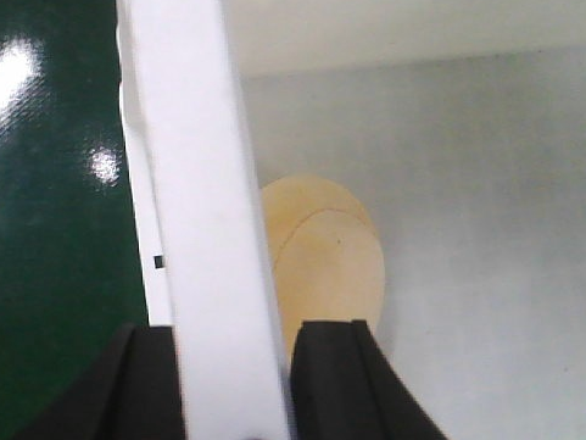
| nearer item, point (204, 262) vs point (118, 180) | point (204, 262) |
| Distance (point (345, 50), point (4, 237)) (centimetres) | 22 |
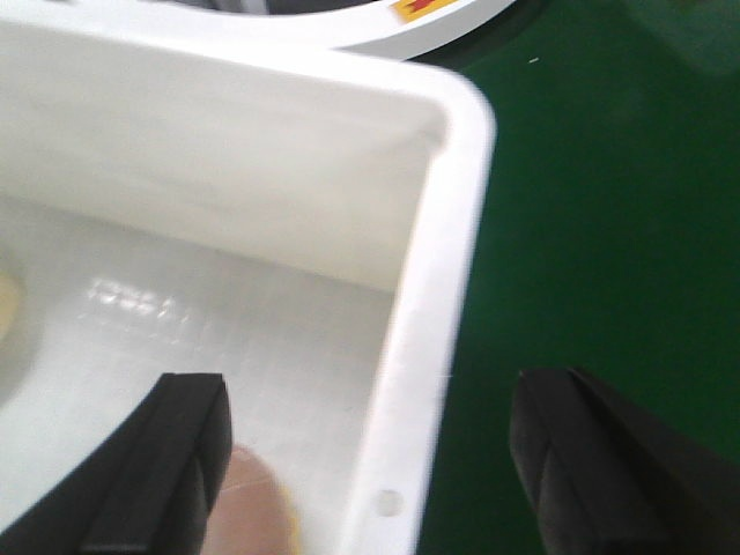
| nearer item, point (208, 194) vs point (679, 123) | point (208, 194) |
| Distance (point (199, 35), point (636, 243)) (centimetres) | 34 |
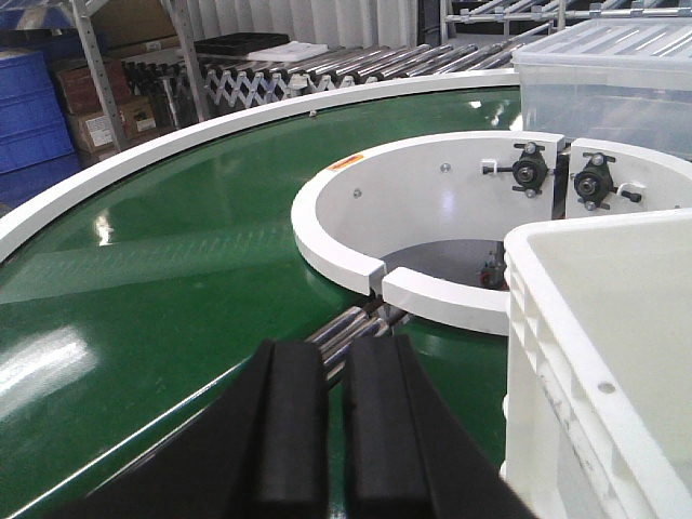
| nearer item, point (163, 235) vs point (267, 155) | point (163, 235) |
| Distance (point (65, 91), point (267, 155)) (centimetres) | 202 |
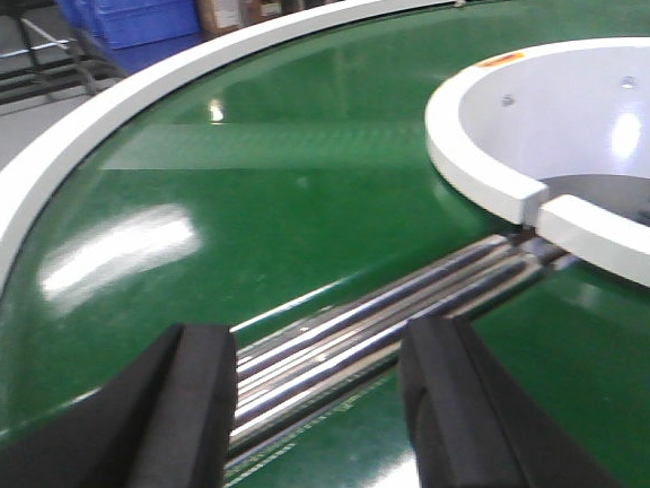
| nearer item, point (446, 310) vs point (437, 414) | point (437, 414) |
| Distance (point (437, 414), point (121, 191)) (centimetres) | 70 |
